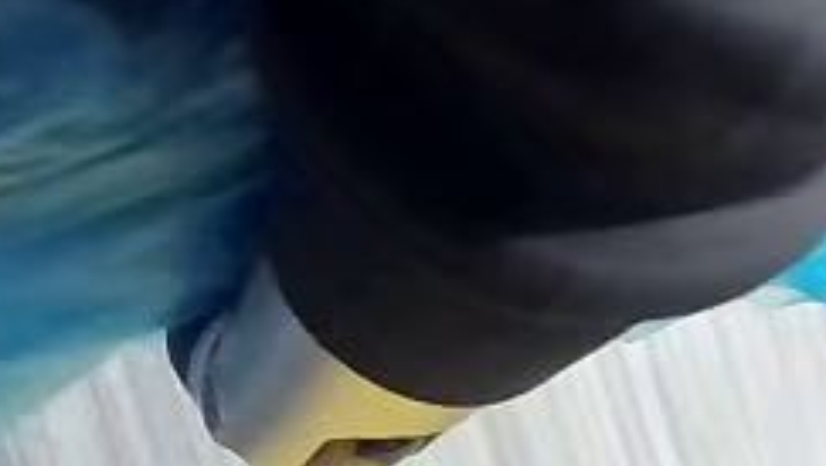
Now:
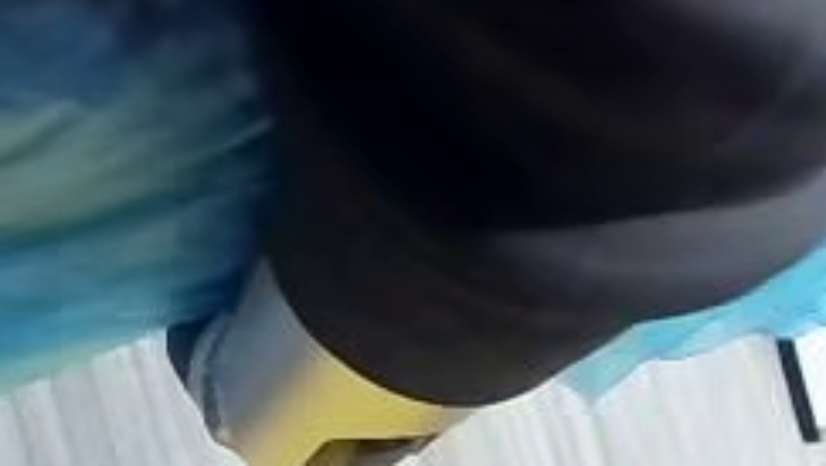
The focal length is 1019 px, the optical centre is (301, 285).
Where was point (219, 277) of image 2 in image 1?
on the gripper
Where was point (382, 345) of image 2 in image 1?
on the gripper
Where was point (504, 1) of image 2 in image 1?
on the gripper
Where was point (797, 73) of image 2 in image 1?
on the gripper
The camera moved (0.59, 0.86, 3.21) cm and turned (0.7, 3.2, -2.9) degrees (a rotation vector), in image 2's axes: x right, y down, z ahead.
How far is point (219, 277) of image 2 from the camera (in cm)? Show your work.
In image 1: it moves with the camera, so can't triangulate
Estimated depth ~ 11.0 cm
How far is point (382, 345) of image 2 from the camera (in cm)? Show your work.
In image 1: it moves with the camera, so can't triangulate
Estimated depth ~ 10.0 cm
